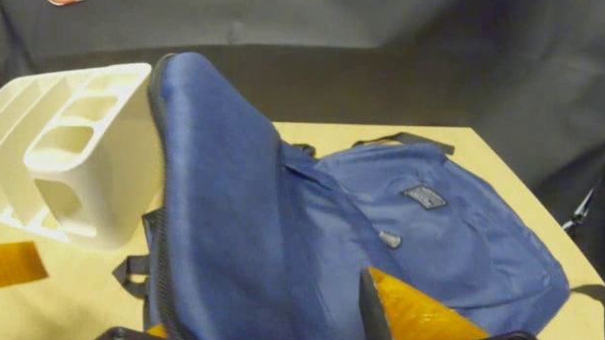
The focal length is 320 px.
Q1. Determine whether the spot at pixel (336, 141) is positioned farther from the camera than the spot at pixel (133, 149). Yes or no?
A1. yes

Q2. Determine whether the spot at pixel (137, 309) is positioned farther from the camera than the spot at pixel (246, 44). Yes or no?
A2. no

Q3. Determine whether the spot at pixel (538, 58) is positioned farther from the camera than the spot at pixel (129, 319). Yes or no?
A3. yes

